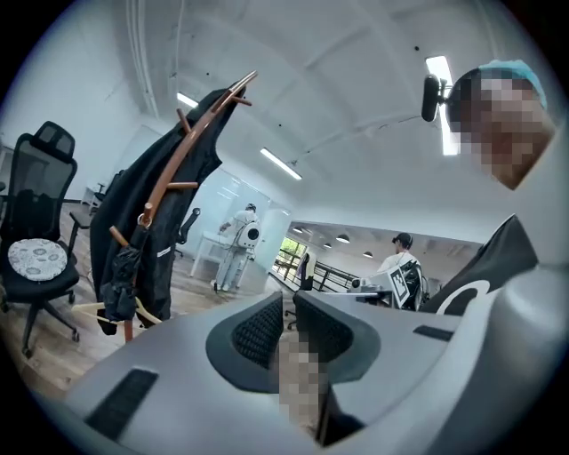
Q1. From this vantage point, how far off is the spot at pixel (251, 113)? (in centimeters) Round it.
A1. Estimated at 276 centimeters.

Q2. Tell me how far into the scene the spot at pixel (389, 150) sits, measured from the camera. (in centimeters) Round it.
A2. Approximately 220 centimeters.

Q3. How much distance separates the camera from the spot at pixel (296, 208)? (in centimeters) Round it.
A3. It's roughly 503 centimeters from the lens.

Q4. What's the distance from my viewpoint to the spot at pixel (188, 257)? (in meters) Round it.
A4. I'd estimate 2.76 meters.

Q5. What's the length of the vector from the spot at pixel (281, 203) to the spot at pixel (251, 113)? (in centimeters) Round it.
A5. 288 centimeters or so.

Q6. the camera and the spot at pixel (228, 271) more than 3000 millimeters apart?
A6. No

